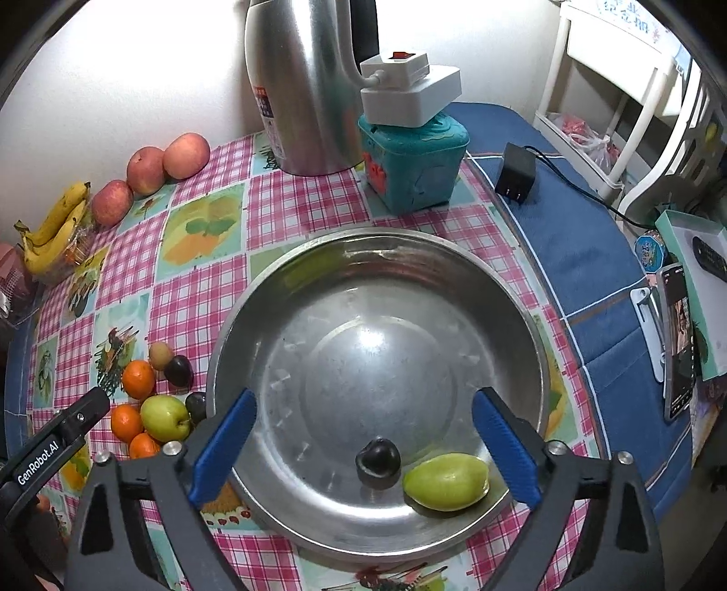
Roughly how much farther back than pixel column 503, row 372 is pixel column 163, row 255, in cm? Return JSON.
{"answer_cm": 7.6}
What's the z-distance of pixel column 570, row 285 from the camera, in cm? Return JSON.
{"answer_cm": 21.9}
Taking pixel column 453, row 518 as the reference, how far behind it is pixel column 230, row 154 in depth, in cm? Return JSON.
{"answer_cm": 19.7}
